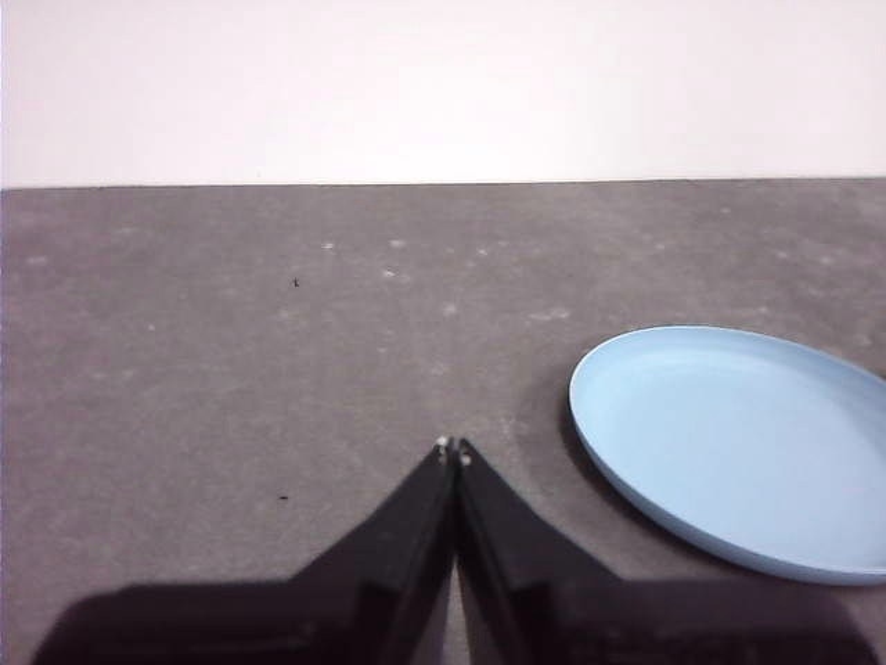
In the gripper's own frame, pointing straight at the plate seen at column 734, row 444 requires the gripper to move down.
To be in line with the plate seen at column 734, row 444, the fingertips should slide 16 centimetres right.
